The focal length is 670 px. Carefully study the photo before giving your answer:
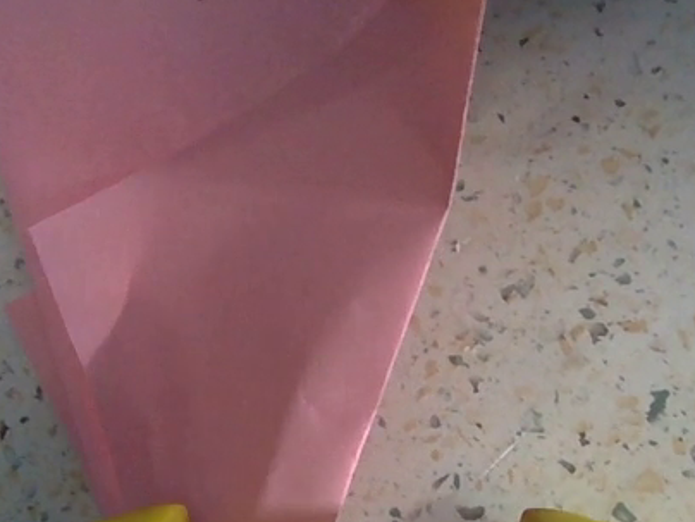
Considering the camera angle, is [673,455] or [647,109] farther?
[647,109]

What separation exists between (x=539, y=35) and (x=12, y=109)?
11.1 cm

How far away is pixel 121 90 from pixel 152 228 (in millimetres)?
33

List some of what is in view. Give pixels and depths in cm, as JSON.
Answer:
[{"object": "paper", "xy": [241, 283], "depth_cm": 12.0}]

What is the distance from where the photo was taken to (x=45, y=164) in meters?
0.139

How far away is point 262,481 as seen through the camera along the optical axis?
0.108m

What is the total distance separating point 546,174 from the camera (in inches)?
4.83

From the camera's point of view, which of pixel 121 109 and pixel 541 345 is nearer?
pixel 541 345

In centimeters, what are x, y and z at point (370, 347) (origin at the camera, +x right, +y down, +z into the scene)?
(0.4, 1.5, 11.4)

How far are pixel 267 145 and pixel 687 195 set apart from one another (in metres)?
0.076

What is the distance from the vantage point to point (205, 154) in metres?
0.132

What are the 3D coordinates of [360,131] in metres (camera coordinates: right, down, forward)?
(0.002, -0.024, 0.128)

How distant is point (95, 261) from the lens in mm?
128

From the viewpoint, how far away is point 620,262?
0.376 ft

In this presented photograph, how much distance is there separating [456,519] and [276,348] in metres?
0.041

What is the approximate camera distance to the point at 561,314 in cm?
11.3

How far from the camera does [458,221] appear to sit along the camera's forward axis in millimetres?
122
